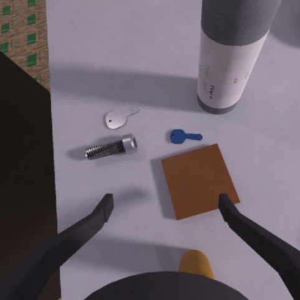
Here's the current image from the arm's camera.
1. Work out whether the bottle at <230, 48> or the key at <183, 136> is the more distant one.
key
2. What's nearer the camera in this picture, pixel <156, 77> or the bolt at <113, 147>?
bolt at <113, 147>
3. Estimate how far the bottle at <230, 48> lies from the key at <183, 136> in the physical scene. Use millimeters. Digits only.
107
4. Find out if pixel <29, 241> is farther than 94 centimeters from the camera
No
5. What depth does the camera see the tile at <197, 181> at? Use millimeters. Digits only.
190
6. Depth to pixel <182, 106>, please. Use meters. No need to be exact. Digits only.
0.23
